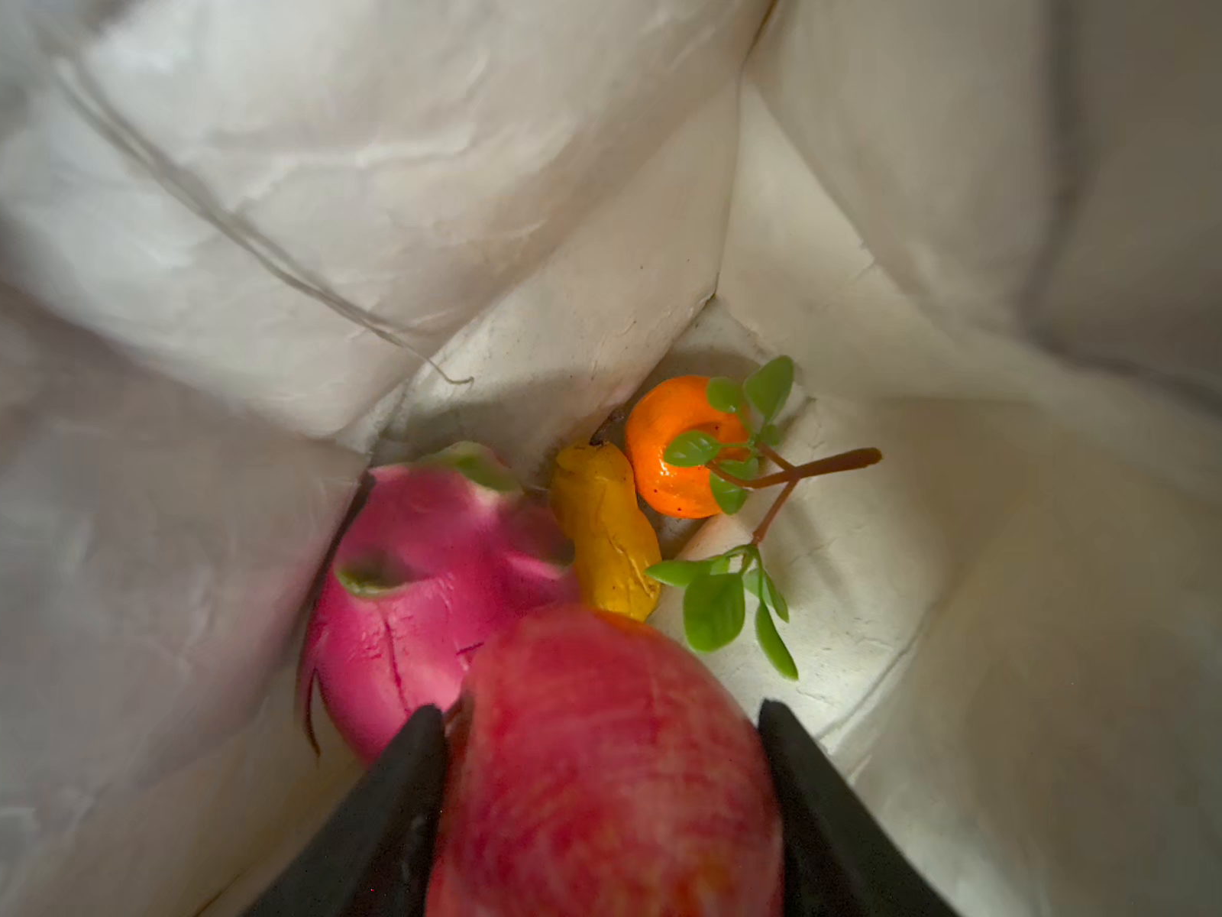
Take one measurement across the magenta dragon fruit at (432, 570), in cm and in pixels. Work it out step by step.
Real span ≈ 8.9 cm
Edge pixels: (299, 681), (525, 494)
Span in the image = sqrt((525 - 299)^2 + (681 - 494)^2) = 293 px
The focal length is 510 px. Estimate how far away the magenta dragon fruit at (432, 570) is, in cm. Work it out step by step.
Depth = focal length * real span / span in the image = 510 * 8.9 / 293 = 15.5 cm
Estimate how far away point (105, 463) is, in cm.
10.3
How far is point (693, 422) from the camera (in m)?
0.224
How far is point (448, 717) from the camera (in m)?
0.085
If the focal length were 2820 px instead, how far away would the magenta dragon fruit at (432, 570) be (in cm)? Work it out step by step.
Depth = focal length * real span / span in the image = 2820 * 8.9 / 293 = 85.7 cm
